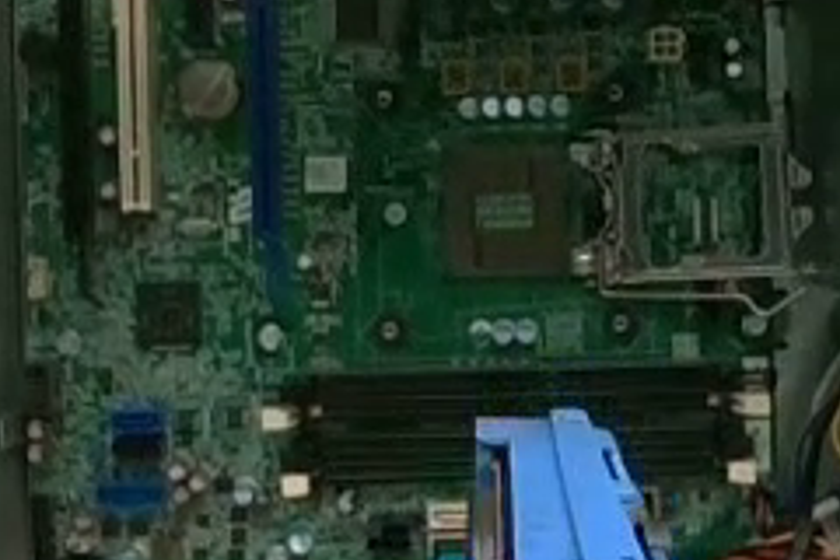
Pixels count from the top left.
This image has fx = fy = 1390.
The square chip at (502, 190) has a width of 4.0 centimetres.
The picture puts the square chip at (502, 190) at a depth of 44.9 centimetres.
